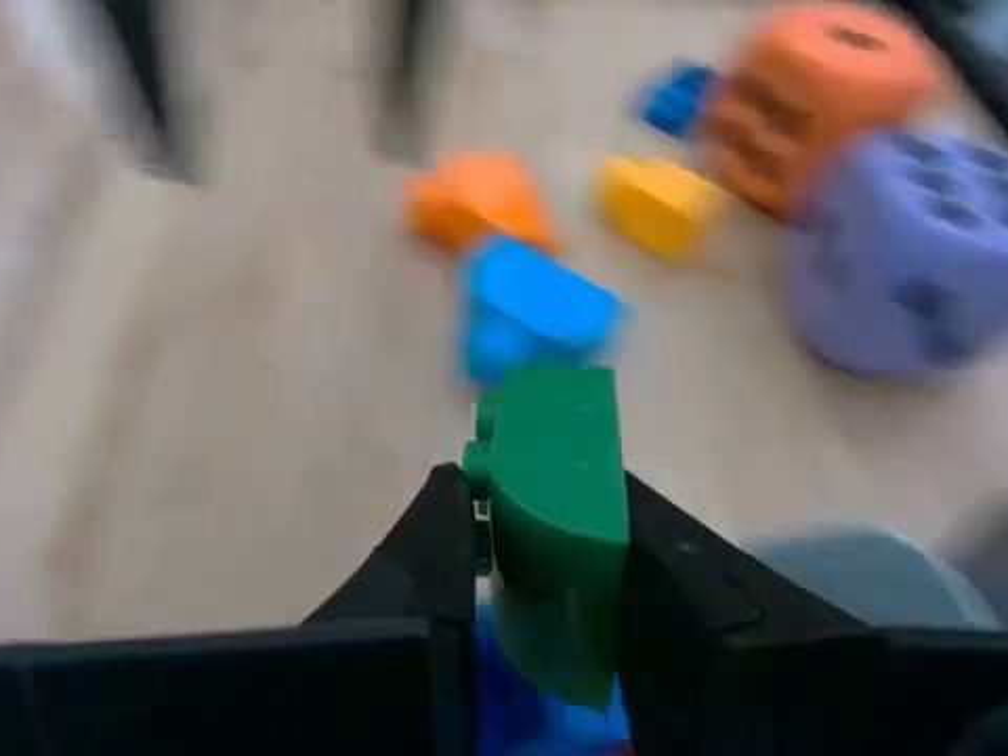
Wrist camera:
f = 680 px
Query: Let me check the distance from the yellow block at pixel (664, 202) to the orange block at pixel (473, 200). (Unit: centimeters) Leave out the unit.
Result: 9.0
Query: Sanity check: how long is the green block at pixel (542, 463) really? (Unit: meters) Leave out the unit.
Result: 0.052
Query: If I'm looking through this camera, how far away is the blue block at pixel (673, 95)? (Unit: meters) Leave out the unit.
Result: 0.392
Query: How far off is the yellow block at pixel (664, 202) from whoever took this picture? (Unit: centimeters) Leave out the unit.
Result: 31.6
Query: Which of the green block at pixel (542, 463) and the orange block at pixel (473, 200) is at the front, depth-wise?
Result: green block
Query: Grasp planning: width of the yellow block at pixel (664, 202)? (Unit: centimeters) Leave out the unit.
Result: 5.6
